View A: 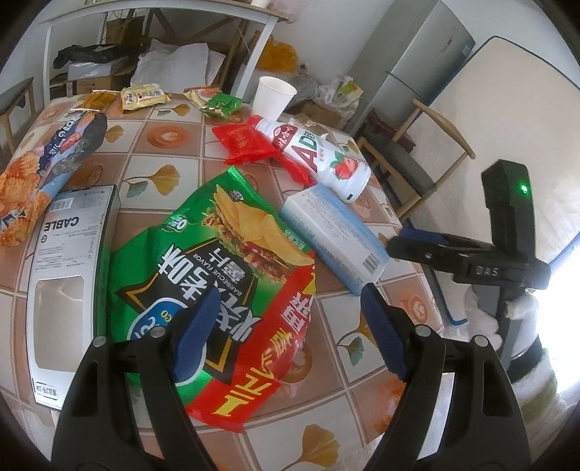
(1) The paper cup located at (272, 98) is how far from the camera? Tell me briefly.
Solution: About 337 millimeters from the camera.
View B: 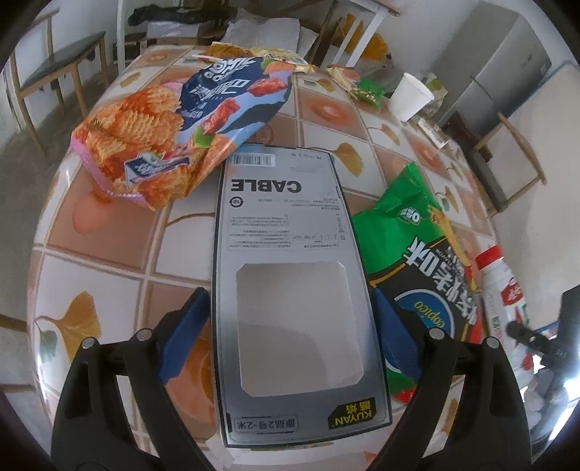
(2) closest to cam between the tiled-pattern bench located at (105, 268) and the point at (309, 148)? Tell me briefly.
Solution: The tiled-pattern bench located at (105, 268) is closer to the camera.
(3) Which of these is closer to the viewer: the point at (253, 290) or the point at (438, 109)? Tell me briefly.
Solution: I'd say the point at (253, 290).
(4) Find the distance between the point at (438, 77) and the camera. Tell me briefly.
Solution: I'd estimate 1271 millimeters.
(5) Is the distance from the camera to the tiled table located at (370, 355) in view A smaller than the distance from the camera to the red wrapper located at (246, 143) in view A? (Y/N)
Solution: Y
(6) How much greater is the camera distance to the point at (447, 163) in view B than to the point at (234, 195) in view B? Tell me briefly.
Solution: Just about 228 millimeters.
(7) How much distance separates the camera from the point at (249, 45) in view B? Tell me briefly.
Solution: About 895 millimeters.
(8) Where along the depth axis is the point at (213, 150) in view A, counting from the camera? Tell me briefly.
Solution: Maybe 284 millimeters.
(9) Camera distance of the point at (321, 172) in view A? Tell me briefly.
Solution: Close to 289 millimeters.
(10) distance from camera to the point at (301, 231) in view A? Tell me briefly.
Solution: The point at (301, 231) in view A sits about 235 millimeters away.
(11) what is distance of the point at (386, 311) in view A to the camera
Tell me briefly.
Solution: Somewhere near 89 millimeters.
